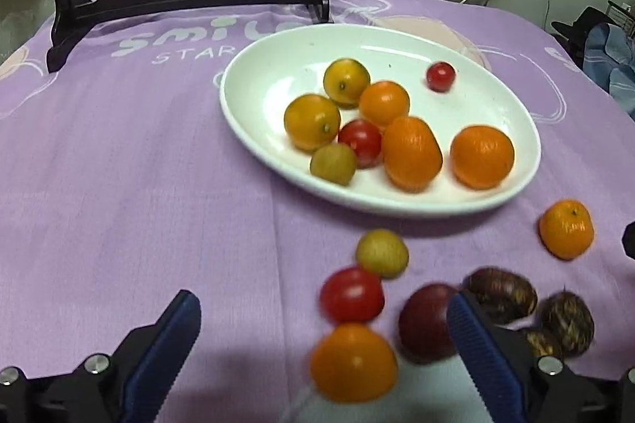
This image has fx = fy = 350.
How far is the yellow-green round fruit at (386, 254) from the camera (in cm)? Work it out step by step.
Physical size ≈ 2.8 cm
Opposite edges: (360, 240), (407, 266)
Apparent size = √((407 − 360)² + (266 − 240)²) = 54 px
Distance from the camera = focal length × physical size ÷ apparent size = 350 × 2.8 ÷ 54 = 18.1 cm
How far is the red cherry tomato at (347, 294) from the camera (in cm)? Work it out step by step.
Physical size ≈ 3.0 cm
Opposite edges: (319, 295), (384, 293)
Apparent size = √((384 − 319)² + (295 − 293)²) = 65 px
Distance from the camera = focal length × physical size ÷ apparent size = 350 × 3.0 ÷ 65 = 16.2 cm
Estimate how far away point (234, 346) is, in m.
0.151
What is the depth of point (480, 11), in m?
0.488
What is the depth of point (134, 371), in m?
0.067
